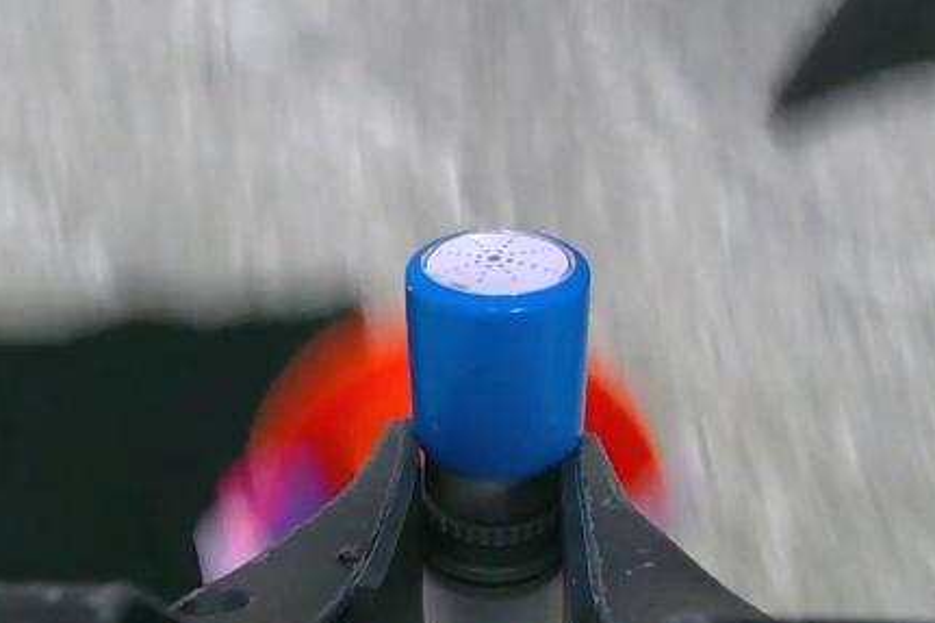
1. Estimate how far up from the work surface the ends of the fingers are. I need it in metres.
0.248
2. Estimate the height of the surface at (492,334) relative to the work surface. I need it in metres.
0.288
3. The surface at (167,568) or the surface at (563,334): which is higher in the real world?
surface at (563,334)
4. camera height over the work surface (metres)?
0.392
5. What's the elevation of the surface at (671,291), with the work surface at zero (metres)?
0.000
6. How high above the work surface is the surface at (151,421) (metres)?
0.024
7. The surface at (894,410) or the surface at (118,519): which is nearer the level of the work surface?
surface at (894,410)
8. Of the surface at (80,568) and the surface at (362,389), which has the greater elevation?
surface at (362,389)
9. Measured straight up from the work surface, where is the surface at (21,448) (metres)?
0.029
